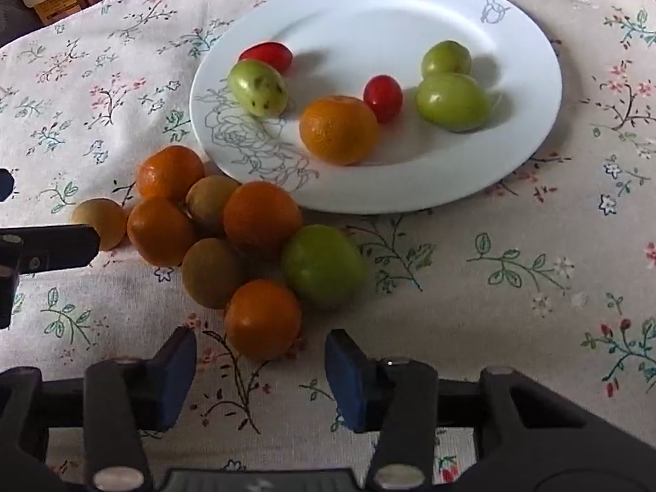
front-most of the green fruit at (323,266), the white plate at (352,29) - the green fruit
the flowered cloth at (615,269) camera depth - 6in
camera depth of the tangerine at (337,127) - 8in
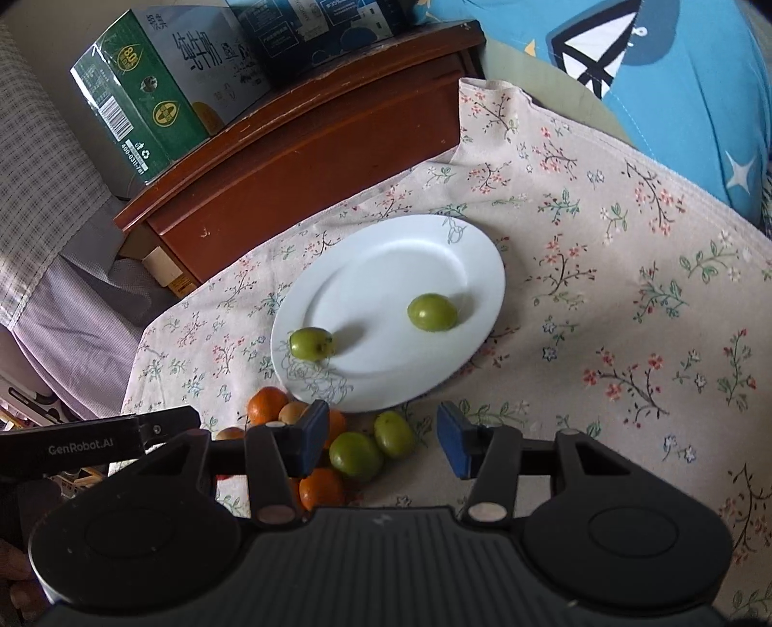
front-most of the white plate at (357,293), the green fruit at (430,312) - the green fruit
